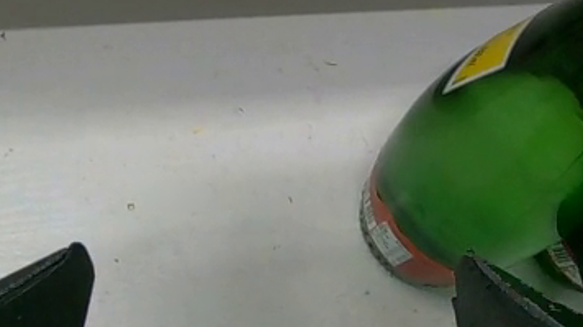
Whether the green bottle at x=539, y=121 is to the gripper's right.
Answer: yep
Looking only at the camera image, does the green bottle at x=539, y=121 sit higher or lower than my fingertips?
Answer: higher
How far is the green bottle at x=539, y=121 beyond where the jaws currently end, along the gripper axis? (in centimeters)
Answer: 4.3
